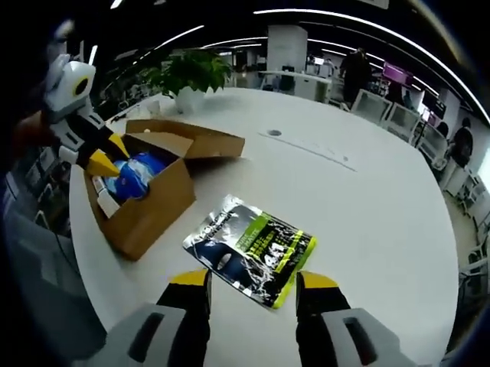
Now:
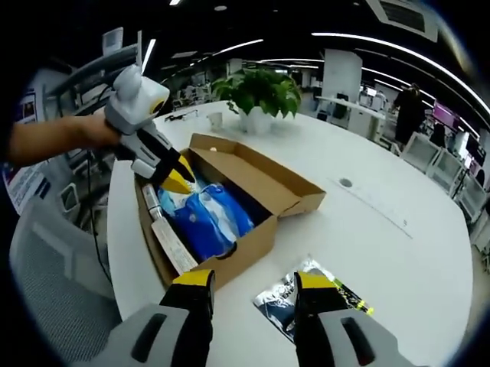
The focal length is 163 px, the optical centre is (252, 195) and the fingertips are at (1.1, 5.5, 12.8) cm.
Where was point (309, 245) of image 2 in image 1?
[234, 188]
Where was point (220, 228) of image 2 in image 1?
[142, 180]
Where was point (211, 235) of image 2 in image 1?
[136, 188]
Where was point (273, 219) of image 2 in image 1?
[180, 161]
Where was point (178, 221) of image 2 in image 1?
[117, 192]
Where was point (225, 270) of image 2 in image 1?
[149, 215]
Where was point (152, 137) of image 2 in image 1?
[84, 119]
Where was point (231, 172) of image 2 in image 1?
[157, 142]
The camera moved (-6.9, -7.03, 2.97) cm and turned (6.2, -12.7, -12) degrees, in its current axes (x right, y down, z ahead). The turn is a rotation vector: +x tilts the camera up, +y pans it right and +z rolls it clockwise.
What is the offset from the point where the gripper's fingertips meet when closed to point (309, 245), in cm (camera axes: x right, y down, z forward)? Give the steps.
Match in image 1: (234, 188)
Lens distortion: too large to triangulate
Depth ≈ 26.3 cm
Right of the camera ≈ 10.0 cm
Down from the camera ≈ 8.8 cm
Offset = (right, down, depth) - fingertips = (10.0, 8.8, 26.3) - (1.1, 5.5, 12.8) = (8.9, 3.3, 13.5) cm
Between the fingers? no
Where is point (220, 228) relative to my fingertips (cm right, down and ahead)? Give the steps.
Match in image 1: (142, 180)
Lens distortion: too large to triangulate
Depth ≈ 20.5 cm
Right of the camera ≈ -4.2 cm
Down from the camera ≈ 4.2 cm
Offset = (right, down, depth) - fingertips = (-4.2, 4.2, 20.5) - (1.1, 5.5, 12.8) = (-5.3, -1.3, 7.7) cm
Between the fingers? no
